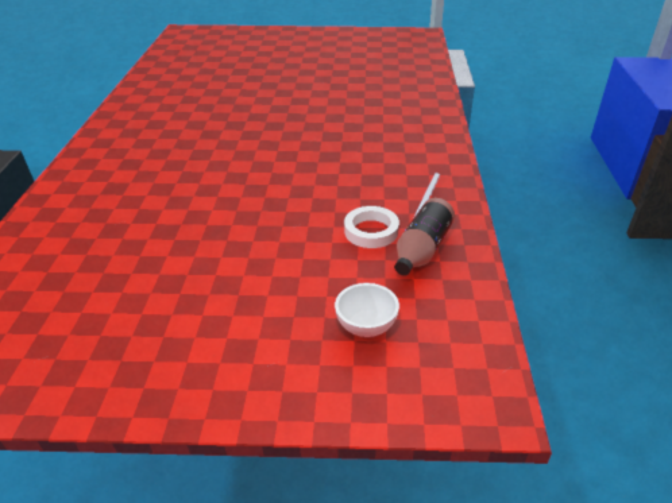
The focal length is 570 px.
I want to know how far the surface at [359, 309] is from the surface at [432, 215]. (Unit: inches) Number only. 9.5
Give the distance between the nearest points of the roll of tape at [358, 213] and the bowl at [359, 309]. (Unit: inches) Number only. 6.1
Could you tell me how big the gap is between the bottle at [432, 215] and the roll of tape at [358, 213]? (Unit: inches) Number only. 1.0
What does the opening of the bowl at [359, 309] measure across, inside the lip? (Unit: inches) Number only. 3.6
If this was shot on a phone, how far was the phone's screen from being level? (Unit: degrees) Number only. 51
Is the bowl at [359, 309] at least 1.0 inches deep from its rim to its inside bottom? yes
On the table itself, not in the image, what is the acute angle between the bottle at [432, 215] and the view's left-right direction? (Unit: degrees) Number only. 63
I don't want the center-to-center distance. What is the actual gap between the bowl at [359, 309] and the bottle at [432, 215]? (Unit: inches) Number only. 2.7
